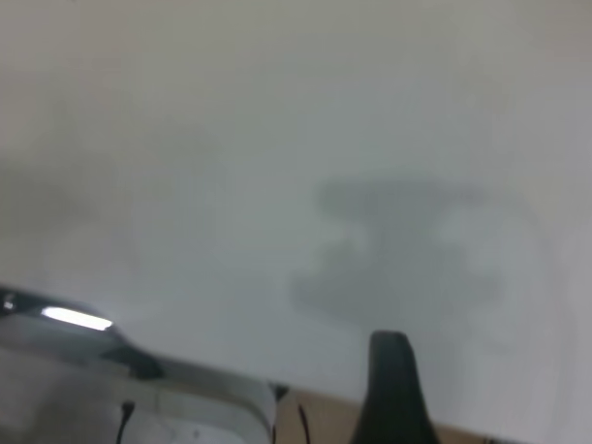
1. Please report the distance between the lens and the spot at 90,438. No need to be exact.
~0.80 meters.
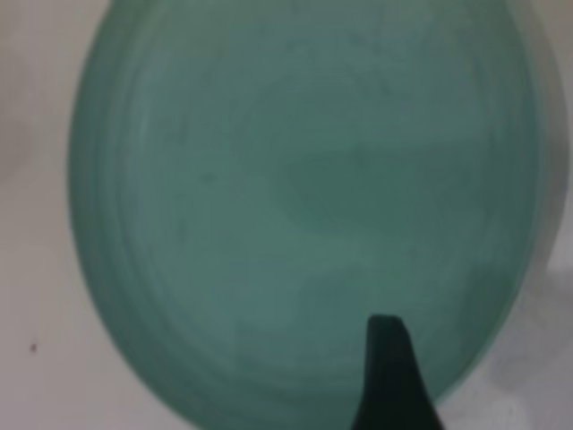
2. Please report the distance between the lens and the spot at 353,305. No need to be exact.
~0.20 meters.
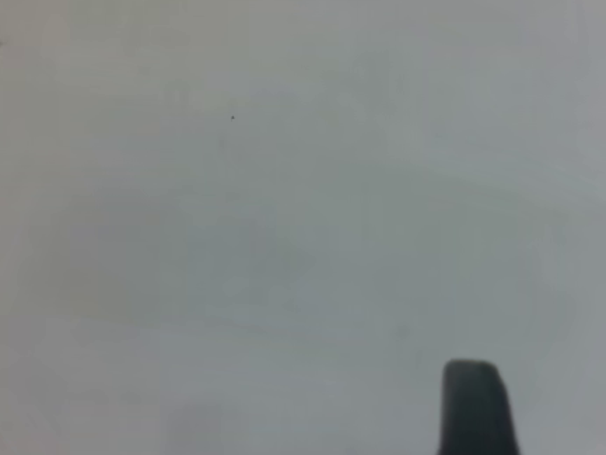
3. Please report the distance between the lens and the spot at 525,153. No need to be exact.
~0.54 meters.
